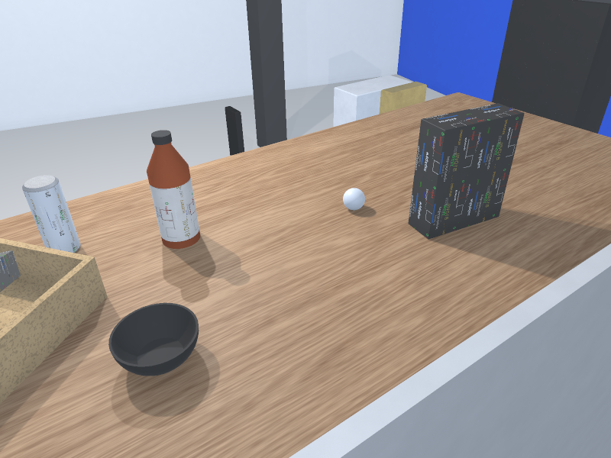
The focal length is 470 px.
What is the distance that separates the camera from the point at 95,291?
67.9cm

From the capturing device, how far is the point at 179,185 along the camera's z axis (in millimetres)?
751

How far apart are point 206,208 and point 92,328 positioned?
34.1cm

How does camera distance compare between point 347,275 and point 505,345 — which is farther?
point 347,275

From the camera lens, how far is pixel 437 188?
766 millimetres

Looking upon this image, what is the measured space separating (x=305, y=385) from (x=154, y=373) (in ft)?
0.589

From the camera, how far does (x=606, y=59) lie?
2258 millimetres

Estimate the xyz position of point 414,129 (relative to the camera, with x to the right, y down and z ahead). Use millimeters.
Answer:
(295, -270, 1261)

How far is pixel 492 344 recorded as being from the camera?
1.283 feet

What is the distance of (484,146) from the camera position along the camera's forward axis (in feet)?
2.517

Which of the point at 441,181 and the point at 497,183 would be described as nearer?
the point at 441,181

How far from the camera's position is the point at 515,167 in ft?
3.465

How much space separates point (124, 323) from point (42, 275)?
207mm

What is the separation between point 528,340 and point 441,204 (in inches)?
15.30

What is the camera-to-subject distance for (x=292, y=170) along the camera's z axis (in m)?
1.061

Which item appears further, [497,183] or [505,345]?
[497,183]

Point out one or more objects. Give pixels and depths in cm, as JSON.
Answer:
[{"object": "ball", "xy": [353, 198], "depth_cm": 88.2}, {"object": "bottle", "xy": [172, 194], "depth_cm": 75.2}, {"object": "bowl", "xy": [154, 339], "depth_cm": 62.5}, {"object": "can", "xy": [51, 213], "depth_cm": 74.5}]

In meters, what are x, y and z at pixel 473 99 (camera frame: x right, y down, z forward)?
(0.527, -0.407, 1.464)
